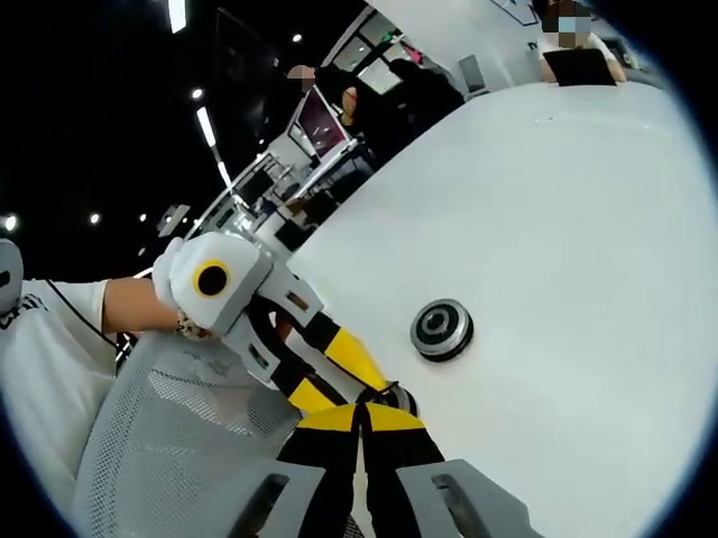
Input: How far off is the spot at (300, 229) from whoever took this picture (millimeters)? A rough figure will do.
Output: 3818 millimeters
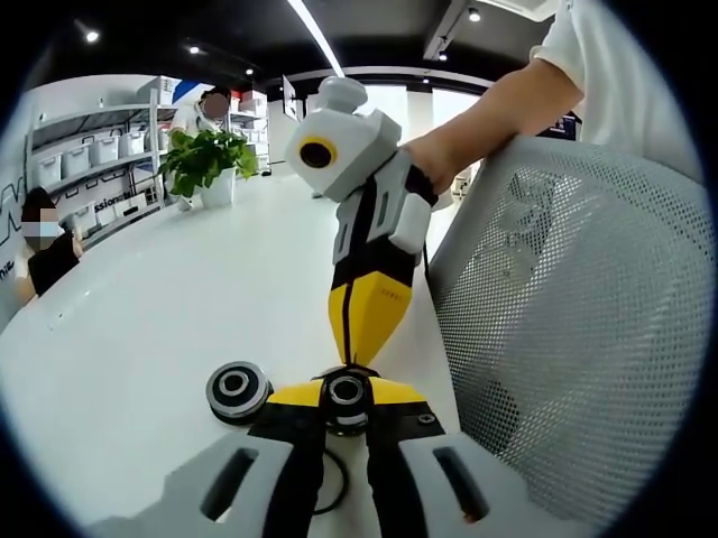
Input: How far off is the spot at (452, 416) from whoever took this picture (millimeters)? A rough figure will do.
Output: 117 millimeters
